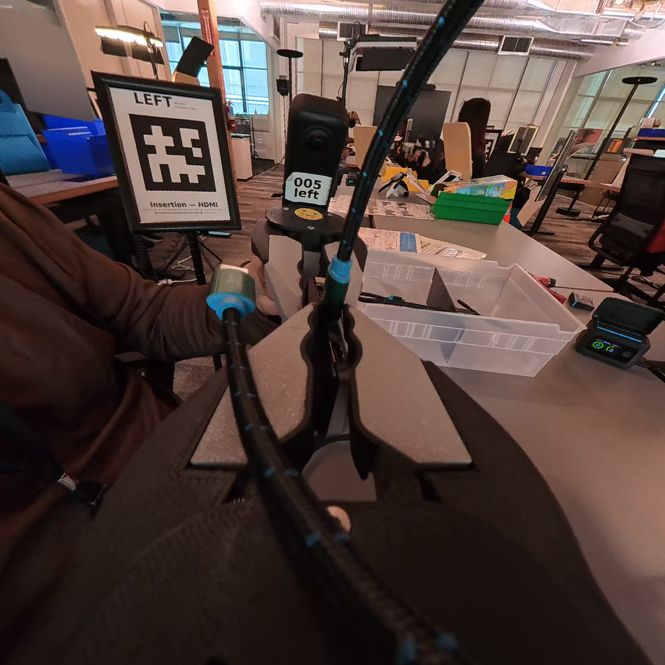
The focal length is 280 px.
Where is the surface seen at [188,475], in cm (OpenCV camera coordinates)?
(-3.2, 3.1, 6.1)

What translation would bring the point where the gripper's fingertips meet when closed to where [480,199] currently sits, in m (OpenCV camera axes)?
(0.585, -0.510, 0.945)

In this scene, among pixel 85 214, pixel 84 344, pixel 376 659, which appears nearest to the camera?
pixel 376 659

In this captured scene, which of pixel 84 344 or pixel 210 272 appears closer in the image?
pixel 84 344

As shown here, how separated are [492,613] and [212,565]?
4.3 centimetres

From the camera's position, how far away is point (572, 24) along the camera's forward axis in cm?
476.5

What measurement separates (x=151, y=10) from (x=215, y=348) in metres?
7.020

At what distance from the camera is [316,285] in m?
0.174

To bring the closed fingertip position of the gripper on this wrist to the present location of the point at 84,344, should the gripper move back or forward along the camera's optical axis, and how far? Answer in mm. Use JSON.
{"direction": "forward", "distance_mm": 146}

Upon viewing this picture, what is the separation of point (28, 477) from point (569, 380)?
63.5 centimetres

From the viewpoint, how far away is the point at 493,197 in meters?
1.087

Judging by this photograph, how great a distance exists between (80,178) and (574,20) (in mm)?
7764

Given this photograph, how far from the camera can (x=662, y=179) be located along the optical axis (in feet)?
5.622

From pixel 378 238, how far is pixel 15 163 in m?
1.732

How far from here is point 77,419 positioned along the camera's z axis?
0.276 metres

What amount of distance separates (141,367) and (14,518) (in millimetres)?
321

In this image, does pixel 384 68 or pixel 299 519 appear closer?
pixel 299 519

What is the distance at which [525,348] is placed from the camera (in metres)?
0.384

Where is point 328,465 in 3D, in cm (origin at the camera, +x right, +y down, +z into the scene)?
(-0.5, 13.9, 29.2)

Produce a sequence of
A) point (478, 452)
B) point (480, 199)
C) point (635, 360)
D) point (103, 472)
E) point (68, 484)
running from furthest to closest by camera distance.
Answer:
point (480, 199) → point (635, 360) → point (103, 472) → point (68, 484) → point (478, 452)

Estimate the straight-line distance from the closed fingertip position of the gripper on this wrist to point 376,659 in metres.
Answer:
0.130

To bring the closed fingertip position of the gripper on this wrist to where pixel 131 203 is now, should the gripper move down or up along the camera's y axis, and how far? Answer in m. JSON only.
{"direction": "up", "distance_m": 0.277}

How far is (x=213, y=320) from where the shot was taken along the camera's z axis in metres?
0.408

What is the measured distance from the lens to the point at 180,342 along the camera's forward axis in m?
0.419

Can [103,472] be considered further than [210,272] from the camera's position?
No

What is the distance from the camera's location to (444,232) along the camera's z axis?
101.8 cm

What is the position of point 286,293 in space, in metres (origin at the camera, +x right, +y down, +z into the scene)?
(-0.029, -0.025, 0.175)
